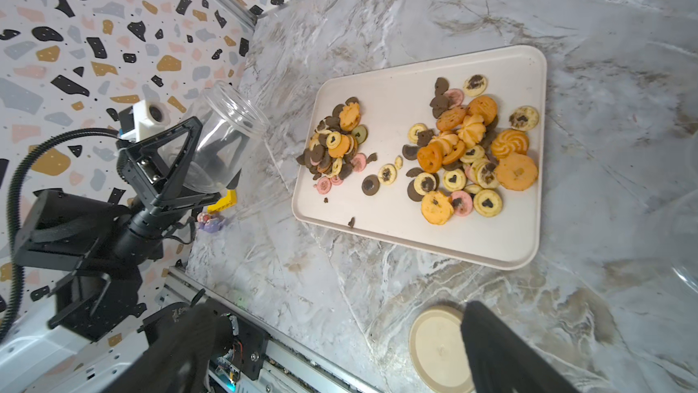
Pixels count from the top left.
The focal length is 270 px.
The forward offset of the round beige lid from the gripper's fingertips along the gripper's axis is 0.124 m.
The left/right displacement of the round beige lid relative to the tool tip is 0.111 m right.
